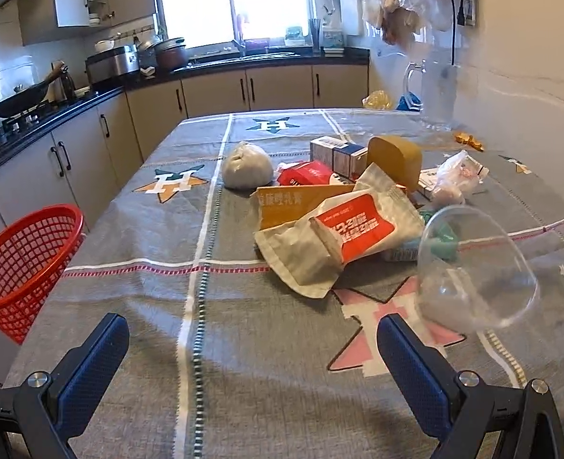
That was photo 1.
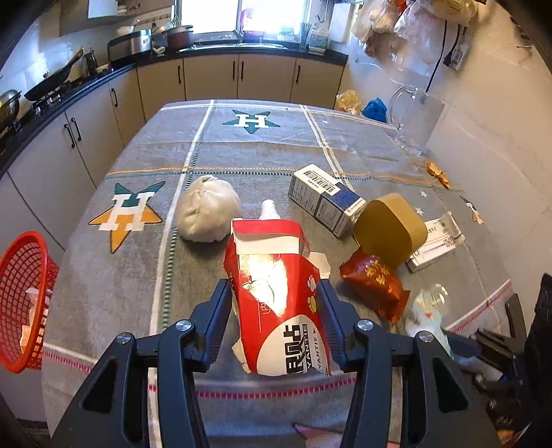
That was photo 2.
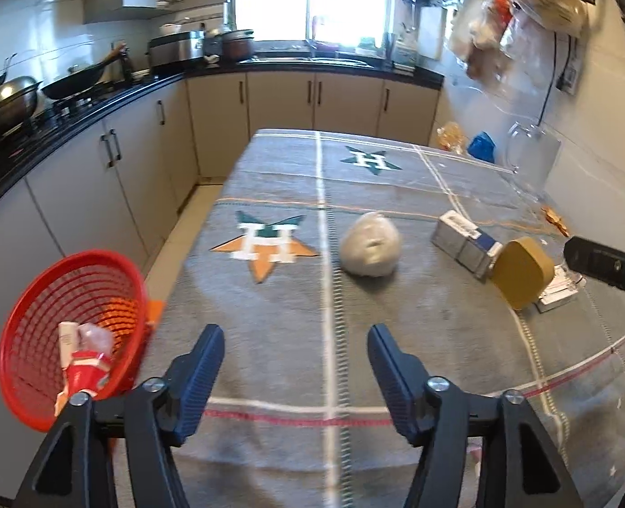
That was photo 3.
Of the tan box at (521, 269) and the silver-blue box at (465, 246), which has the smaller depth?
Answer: the tan box
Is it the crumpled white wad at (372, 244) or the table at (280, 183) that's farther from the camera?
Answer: the table
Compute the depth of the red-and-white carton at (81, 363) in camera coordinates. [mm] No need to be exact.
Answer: 199 mm
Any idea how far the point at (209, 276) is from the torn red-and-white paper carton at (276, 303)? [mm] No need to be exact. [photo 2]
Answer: 88 mm
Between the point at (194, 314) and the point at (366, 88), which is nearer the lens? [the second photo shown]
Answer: the point at (194, 314)
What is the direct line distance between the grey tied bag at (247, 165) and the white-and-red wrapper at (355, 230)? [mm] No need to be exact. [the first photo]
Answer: 156 mm
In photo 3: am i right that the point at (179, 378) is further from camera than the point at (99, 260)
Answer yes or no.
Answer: no
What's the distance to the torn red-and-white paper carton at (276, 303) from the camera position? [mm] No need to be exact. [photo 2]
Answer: 103 mm
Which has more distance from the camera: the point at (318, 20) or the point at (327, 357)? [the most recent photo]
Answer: the point at (318, 20)
